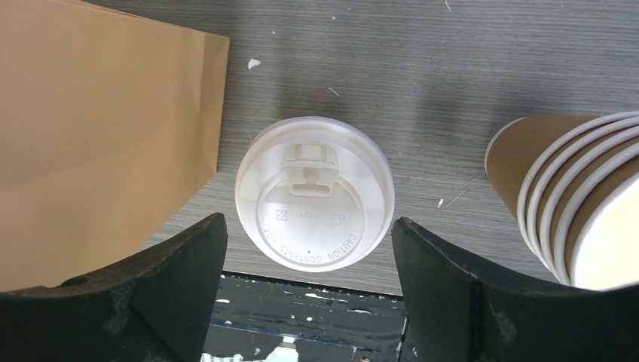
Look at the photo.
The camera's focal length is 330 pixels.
depth of the spot at (x=355, y=97)
Measure in cm. Round it.
Depth: 25 cm.
Can you estimate how far the white lid @ (x=314, y=204) is from the coffee @ (x=579, y=197)? Measure in cm. Round it.
Just about 11 cm.
Estimate how far from the lens the white lid @ (x=314, y=204) is. Measure in cm. Round it.
17 cm, roughly.
From where this photo was taken, how far away is the spot at (x=149, y=44)? Measure in cm. Round it.
15 cm, roughly.
Is the spot at (x=168, y=267) at a shallower depth than the coffee @ (x=579, y=197)? (Y/N)
Y
Depth to the spot at (x=422, y=281), please. Measure in cm. Round it.
Close to 11 cm.
